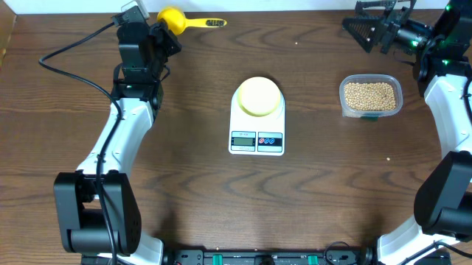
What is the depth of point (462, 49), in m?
0.588
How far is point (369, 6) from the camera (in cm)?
71.1
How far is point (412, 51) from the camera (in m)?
0.650
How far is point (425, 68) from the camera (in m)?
0.594
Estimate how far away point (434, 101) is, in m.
0.565
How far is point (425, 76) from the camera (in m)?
0.596
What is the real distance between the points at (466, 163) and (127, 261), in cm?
53.3
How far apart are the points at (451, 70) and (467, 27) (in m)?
0.071
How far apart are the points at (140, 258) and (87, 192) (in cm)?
18.0
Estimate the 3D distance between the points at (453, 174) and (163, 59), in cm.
55.0
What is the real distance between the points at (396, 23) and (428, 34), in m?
0.068
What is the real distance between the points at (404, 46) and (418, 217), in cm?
33.3
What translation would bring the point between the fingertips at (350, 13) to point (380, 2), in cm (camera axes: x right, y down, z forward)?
6.6, -2.6, 0.8
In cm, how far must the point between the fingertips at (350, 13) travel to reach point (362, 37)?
7.3
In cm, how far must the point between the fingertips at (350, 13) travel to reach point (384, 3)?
7.5
